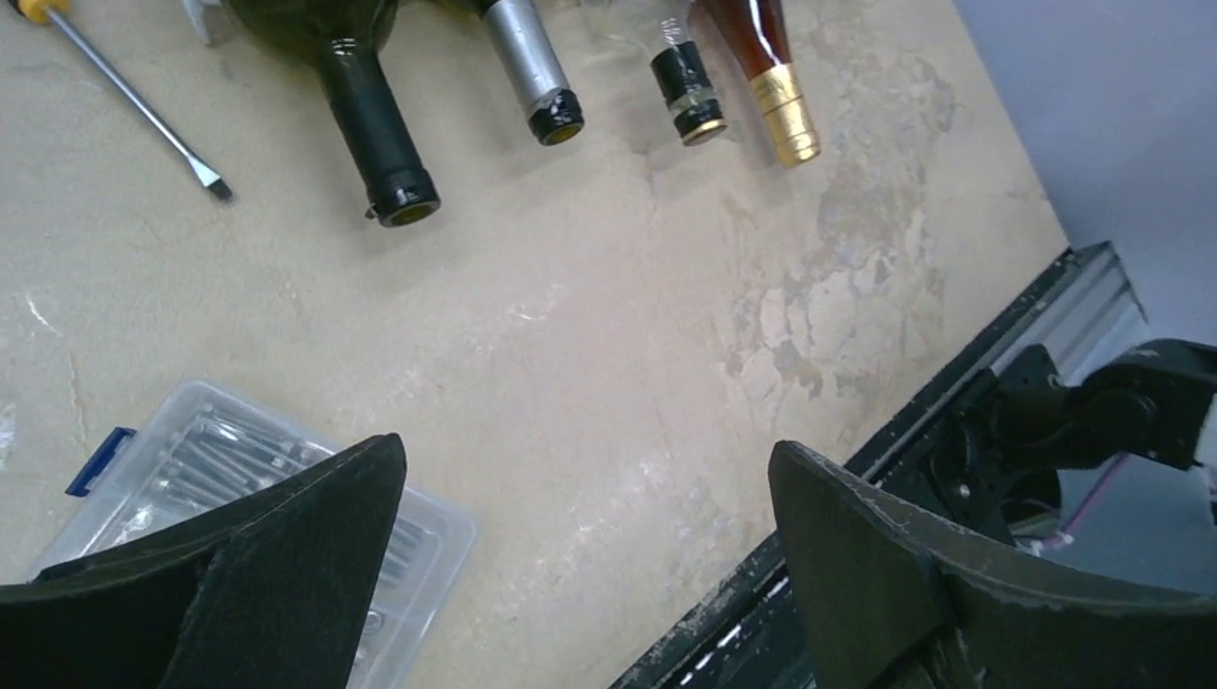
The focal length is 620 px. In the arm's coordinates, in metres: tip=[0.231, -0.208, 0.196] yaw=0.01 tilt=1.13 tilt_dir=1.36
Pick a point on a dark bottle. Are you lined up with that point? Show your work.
Dark bottle: pixel (547, 99)
Where the gripper would land if it went straight down: (442, 473)
Offset right in the image ≈ 0.027 m
Offset up in the image ≈ 0.183 m
Image right, in the arm's axes = (cos(yaw), sin(yaw)) = (cos(0.01), sin(0.01)) = (1.000, 0.010)
Image up, in the arm's axes = (-sin(yaw), cos(yaw)) = (-0.010, 1.000)
Move = offset right × image right + offset up × image up = 0.027 × (1.000, 0.010) + 0.183 × (-0.010, 1.000) = (0.025, 0.183) m
Goal = tip + move = (0.231, -0.208) + (0.025, 0.183) = (0.256, -0.025) m
Distance to move = √(0.025² + 0.183²) = 0.185 m
Lined up (within 0.02 m)? 0.185 ≥ 0.02, so no
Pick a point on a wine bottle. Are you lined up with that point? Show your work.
Wine bottle: pixel (327, 32)
Where the gripper would land if it went straight down: (442, 473)
Offset right in the image ≈ -0.075 m
Offset up in the image ≈ 0.181 m
Image right, in the arm's axes = (cos(yaw), sin(yaw)) = (cos(0.01), sin(0.01)) = (1.000, 0.010)
Image up, in the arm's axes = (-sin(yaw), cos(yaw)) = (-0.010, 1.000)
Move = offset right × image right + offset up × image up = -0.075 × (1.000, 0.010) + 0.181 × (-0.010, 1.000) = (-0.077, 0.180) m
Goal = tip + move = (0.231, -0.208) + (-0.077, 0.180) = (0.154, -0.028) m
Distance to move = √((-0.077)² + 0.180²) = 0.196 m
Lined up (within 0.02 m)? 0.196 ≥ 0.02, so no
